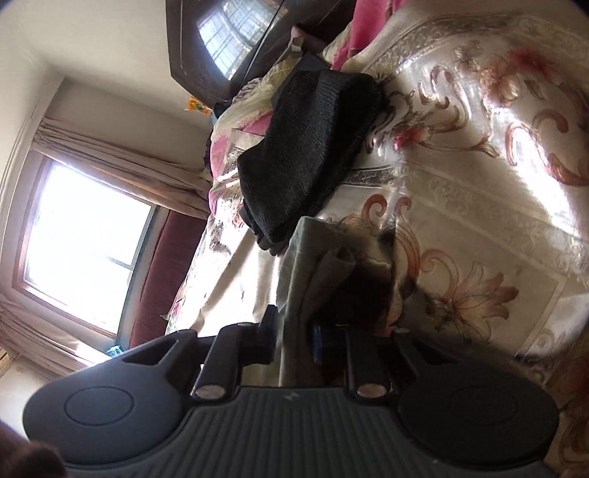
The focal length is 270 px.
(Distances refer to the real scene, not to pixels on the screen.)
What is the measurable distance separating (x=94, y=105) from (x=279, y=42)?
2318 mm

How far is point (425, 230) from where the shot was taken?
0.384 feet

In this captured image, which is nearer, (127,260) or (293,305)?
(293,305)

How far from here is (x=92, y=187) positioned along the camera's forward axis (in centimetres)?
213.6

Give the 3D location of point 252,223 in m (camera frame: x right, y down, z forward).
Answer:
(-0.051, -0.031, 0.372)

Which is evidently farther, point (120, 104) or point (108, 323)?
point (108, 323)

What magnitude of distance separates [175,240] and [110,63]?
63.64 inches

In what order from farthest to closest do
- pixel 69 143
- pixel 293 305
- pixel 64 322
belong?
1. pixel 64 322
2. pixel 69 143
3. pixel 293 305

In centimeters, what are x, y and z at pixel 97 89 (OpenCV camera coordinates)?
(-187.9, -153.9, 185.1)

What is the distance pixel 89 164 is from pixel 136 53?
116.6cm

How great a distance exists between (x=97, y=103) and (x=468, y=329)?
2.964m

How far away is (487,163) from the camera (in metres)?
0.100

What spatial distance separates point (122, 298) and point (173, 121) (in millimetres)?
1797

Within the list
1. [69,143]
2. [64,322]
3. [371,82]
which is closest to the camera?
[371,82]

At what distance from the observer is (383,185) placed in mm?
172

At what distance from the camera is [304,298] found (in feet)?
0.365

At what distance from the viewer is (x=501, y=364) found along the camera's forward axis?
69 mm

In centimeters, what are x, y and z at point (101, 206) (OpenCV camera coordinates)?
(-184.1, -39.4, 220.2)

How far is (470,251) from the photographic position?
0.095 m

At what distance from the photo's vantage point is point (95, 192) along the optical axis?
7.074ft

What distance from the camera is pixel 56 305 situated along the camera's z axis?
2019mm

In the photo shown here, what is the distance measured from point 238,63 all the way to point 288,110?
29.60 inches

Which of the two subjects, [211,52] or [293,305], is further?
[211,52]
